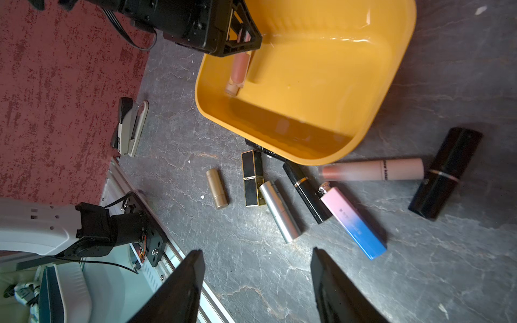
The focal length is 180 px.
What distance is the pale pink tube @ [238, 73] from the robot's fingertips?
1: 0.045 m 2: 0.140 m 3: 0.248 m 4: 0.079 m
3
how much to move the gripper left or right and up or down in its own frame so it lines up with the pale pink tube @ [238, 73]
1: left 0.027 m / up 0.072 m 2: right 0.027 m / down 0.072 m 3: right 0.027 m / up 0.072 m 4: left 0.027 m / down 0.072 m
1
